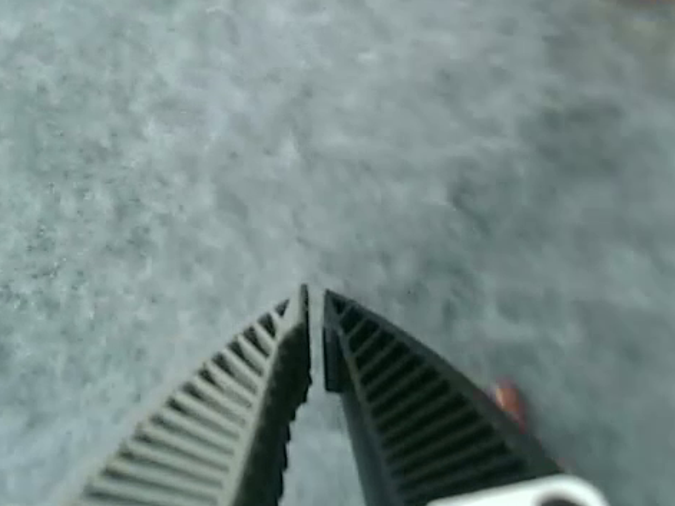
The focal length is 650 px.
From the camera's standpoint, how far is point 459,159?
0.18m

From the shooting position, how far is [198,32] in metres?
0.20

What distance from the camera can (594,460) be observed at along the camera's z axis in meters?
0.17

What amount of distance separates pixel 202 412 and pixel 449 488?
3.7 cm

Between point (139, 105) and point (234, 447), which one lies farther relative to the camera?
point (139, 105)

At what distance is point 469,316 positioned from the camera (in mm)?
177

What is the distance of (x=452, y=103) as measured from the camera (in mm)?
188

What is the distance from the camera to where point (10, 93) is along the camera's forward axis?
0.654 ft

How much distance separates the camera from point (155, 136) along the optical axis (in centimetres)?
19.3

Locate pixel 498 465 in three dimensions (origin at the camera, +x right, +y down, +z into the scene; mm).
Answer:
(21, 28, 84)

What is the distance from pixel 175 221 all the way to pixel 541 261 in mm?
104

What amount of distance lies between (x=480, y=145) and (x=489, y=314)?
0.05 meters

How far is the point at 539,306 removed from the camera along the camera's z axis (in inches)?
6.92

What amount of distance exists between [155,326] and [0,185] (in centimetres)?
6.3

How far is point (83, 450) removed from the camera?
0.18 meters

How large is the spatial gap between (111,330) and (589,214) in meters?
0.14

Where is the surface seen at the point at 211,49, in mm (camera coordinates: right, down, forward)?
(-38, -62, 197)

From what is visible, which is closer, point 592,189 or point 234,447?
point 234,447

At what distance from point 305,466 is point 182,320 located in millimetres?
52

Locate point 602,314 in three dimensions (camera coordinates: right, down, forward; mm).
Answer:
(73, 17, 174)

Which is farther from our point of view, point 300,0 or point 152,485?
point 300,0
